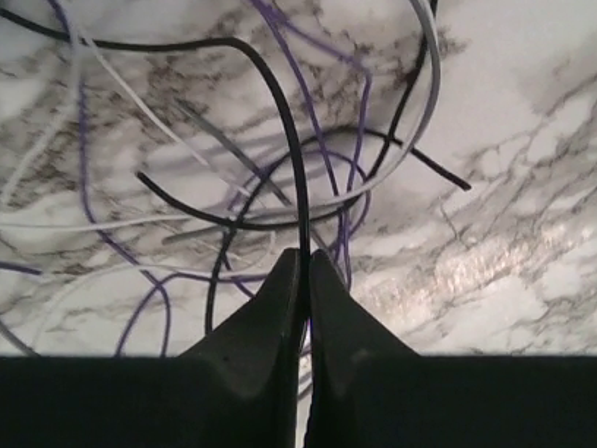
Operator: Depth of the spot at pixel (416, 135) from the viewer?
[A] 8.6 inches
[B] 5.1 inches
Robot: [A] 8.6 inches
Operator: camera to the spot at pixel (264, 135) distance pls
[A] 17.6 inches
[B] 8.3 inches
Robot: [B] 8.3 inches
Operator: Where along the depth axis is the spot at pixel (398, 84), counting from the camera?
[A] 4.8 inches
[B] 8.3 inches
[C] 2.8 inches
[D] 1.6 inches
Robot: [B] 8.3 inches
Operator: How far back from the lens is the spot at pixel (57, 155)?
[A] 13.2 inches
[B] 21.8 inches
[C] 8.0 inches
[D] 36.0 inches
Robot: [C] 8.0 inches
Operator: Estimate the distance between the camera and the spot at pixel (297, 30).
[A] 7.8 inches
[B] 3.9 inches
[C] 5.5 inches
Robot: [A] 7.8 inches
